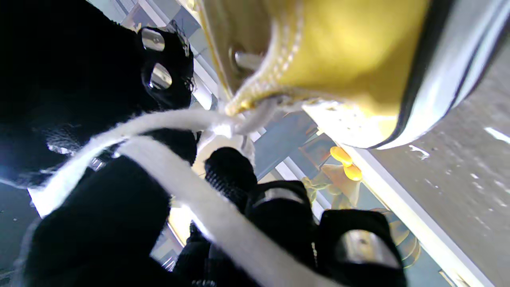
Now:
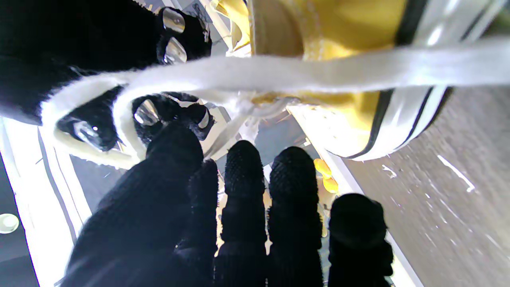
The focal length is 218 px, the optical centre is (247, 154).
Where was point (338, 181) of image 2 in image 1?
[361, 168]
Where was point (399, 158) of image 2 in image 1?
[430, 136]
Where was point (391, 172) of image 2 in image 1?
[422, 152]
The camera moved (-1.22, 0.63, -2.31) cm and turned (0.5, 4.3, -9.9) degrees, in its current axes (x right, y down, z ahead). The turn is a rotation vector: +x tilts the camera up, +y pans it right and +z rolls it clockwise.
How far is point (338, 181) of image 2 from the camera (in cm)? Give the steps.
In image 1: (361, 168)
Lens distortion: small
With the camera's turn undone = (361, 168) rotated by (-0.5, -4.3, 9.9) degrees = (337, 187)
Shift in y = 187 - 181 = 6 px, too small to triangulate
Estimated depth ~ 47.6 cm
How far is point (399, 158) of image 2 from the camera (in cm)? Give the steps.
In image 1: (430, 136)
Lens distortion: small
With the camera's turn undone = (430, 136) rotated by (-0.5, -4.3, 9.9) degrees = (404, 167)
Shift in y = 167 - 158 = 9 px, too small to triangulate
Estimated depth ~ 17.6 cm
